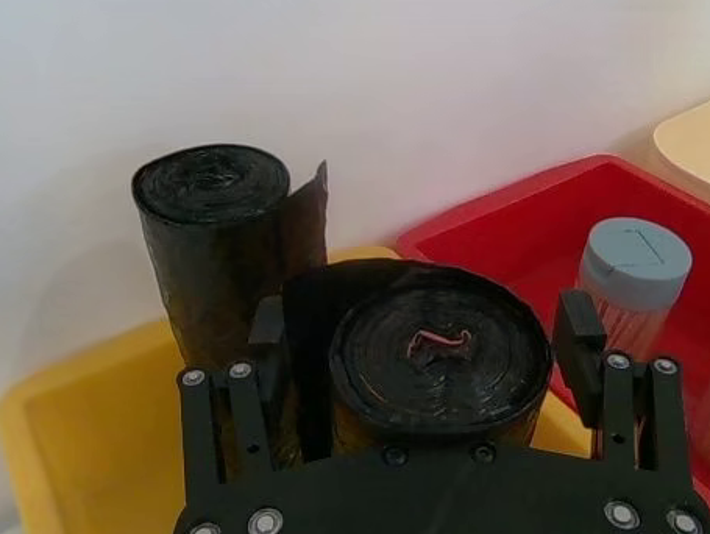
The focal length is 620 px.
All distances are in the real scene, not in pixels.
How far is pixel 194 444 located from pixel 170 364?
0.14 meters

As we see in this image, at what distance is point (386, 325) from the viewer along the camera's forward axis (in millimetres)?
151

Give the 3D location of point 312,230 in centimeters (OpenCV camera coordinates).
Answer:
(-1.3, -1.1, 19.1)

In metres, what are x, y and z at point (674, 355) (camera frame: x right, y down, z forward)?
(0.190, 0.053, 0.350)

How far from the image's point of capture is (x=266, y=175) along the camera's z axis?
7.30 inches

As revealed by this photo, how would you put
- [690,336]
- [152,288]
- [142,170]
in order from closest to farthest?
[142,170] → [152,288] → [690,336]

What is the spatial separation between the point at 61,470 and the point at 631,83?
38.7 centimetres

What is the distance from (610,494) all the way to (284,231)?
0.359 feet

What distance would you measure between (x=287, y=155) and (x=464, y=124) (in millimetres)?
104

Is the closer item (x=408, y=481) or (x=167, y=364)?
(x=408, y=481)

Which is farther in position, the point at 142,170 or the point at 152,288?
the point at 152,288

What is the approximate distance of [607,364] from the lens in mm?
146

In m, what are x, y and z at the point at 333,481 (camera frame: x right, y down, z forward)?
(-0.004, 0.041, 0.118)

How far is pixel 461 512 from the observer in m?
0.11

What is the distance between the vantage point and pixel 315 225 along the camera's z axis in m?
0.19

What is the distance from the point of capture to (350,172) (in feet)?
0.95

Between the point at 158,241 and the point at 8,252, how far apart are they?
81 millimetres

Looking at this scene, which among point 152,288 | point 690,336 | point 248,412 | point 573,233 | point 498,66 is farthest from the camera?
point 573,233

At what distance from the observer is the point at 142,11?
20.4 cm

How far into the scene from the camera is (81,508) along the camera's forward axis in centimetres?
27.6

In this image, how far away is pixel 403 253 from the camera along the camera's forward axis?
0.32 m

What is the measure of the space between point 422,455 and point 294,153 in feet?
0.57

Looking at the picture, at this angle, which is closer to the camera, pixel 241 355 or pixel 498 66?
pixel 241 355
